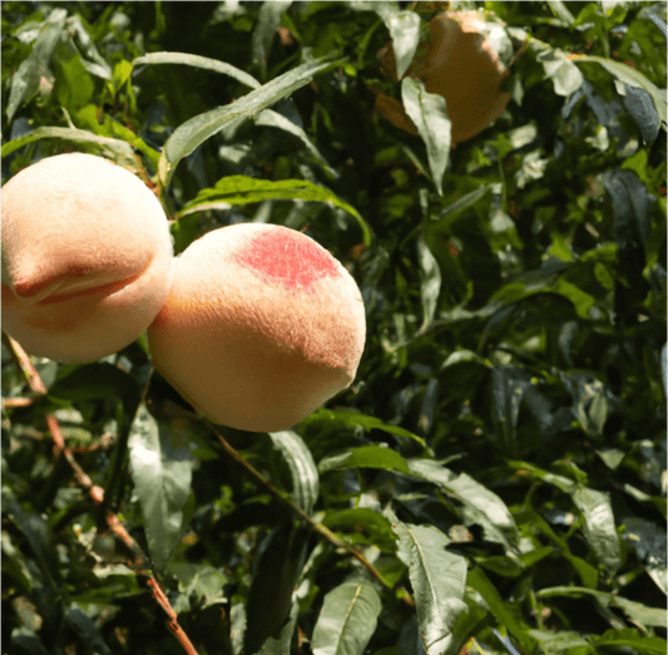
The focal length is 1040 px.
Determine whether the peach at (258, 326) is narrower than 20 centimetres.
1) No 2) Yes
2
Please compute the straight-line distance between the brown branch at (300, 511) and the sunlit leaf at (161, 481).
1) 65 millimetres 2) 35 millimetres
1
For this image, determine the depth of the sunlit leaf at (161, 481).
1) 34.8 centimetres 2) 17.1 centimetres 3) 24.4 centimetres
1
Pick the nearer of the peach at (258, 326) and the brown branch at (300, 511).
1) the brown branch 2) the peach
2
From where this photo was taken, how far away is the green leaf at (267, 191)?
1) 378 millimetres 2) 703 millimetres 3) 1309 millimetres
1
